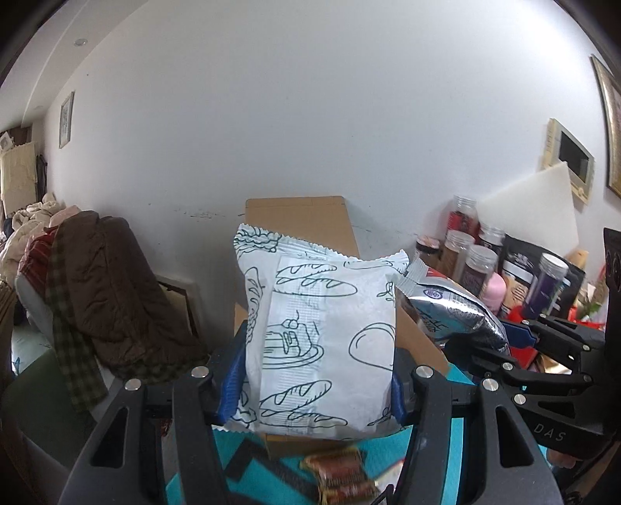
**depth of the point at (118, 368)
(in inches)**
Depth: 18.8 in.

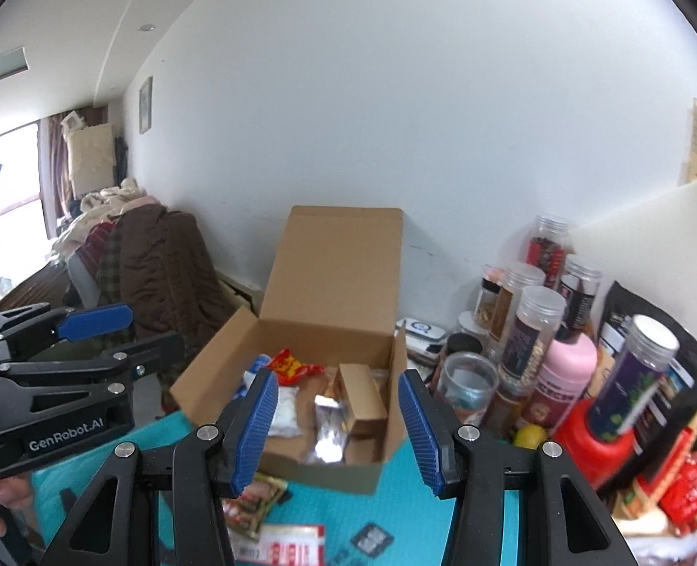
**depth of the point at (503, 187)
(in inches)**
Depth: 16.4 in.

